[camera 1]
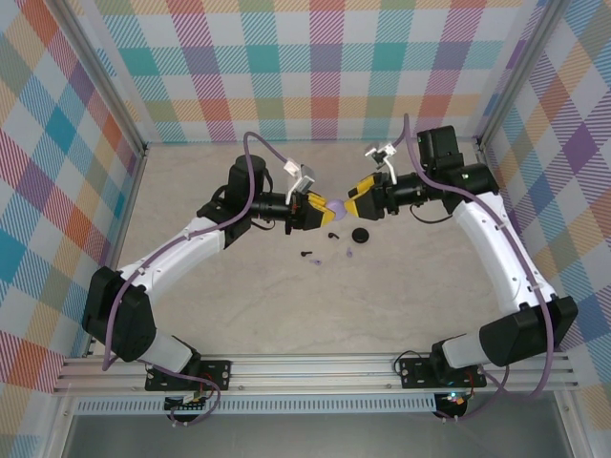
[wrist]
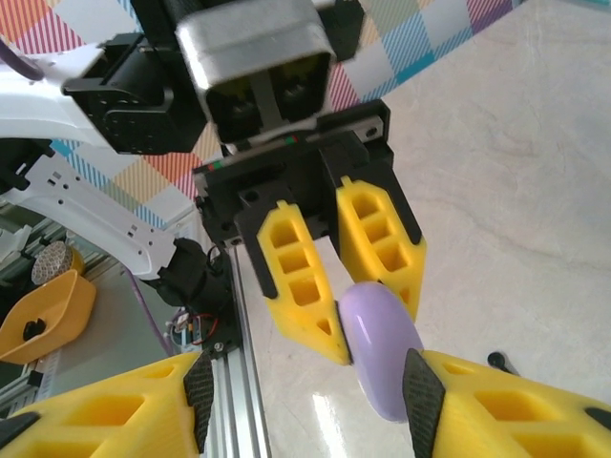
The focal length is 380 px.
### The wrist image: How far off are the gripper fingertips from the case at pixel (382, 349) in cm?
Around 3.4 centimeters, I'd say.

